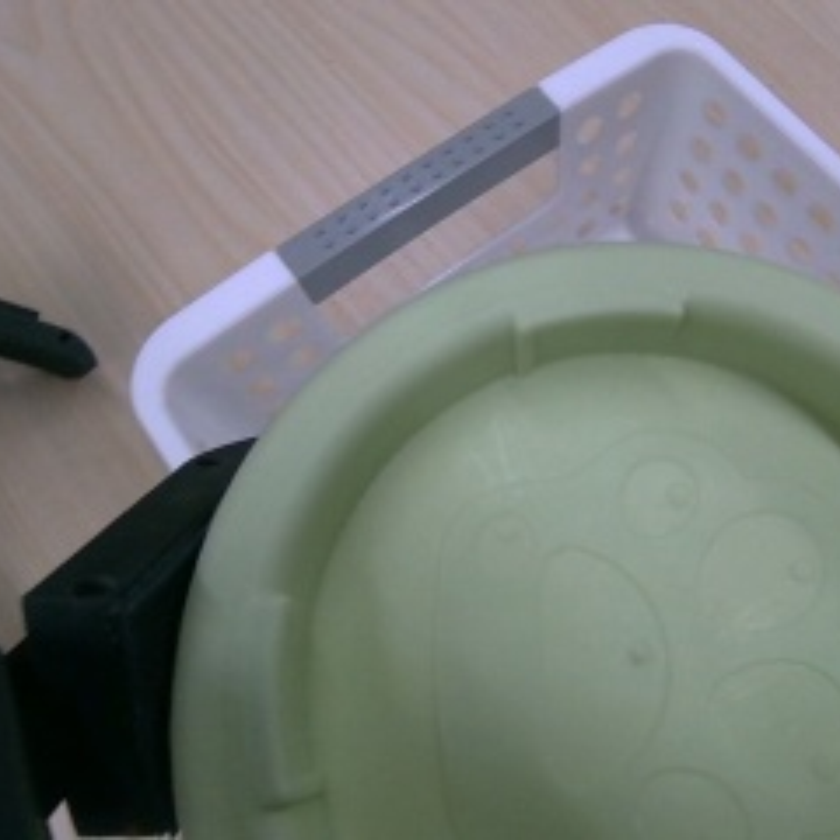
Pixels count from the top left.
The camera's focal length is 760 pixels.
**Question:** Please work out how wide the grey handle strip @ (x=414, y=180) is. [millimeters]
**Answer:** My estimate is 16 millimeters.

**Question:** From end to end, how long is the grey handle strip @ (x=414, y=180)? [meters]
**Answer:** About 0.078 meters, I think.

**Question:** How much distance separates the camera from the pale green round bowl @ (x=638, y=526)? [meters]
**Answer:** Maybe 0.073 meters.

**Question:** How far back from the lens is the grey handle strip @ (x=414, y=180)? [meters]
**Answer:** The depth is 0.188 meters.

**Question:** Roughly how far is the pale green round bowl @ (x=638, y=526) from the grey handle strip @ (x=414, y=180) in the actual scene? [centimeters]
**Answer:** ~14.1 centimeters

